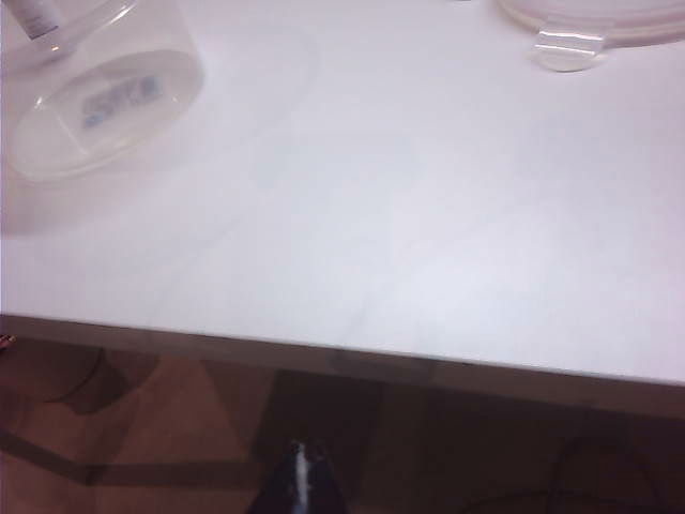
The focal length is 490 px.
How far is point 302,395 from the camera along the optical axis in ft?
3.321

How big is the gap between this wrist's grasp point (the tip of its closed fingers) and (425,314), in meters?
0.089

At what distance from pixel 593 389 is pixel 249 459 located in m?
0.918

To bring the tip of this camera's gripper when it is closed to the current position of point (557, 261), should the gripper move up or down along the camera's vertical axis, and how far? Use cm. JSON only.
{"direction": "up", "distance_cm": 3.5}

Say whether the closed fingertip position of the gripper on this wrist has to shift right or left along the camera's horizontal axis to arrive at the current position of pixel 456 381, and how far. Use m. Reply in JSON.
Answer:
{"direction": "right", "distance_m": 0.046}

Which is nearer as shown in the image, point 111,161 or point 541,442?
point 111,161

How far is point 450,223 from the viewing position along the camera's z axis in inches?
7.82

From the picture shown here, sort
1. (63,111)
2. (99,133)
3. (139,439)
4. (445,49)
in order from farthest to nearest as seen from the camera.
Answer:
(139,439) > (63,111) > (99,133) > (445,49)

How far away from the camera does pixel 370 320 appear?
17.9 centimetres

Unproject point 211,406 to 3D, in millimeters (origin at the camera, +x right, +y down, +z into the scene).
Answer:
(-295, 324, 1049)

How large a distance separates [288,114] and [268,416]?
2.769 feet

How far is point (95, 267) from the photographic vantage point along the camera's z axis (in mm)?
235

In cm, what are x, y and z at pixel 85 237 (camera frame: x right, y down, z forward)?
(-13.6, -0.9, 25.2)

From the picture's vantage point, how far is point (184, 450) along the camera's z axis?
1000 mm

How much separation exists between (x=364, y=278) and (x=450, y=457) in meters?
0.777

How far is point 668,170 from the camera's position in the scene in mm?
188

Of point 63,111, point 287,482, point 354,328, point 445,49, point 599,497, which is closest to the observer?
point 287,482

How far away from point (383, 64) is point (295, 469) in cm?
24.8

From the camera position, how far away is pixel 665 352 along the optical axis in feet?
0.481

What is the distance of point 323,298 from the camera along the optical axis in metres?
0.191

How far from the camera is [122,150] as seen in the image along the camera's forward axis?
11.64 inches

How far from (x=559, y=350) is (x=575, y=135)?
0.104 metres

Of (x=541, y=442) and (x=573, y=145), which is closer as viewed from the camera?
(x=573, y=145)

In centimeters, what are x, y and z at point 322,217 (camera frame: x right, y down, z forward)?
(-1.2, -1.7, 21.8)

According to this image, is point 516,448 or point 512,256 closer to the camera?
point 512,256

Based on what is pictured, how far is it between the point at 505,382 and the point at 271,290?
96 mm

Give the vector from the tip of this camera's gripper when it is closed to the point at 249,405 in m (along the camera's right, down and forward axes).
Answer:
(-0.199, 0.279, 0.933)
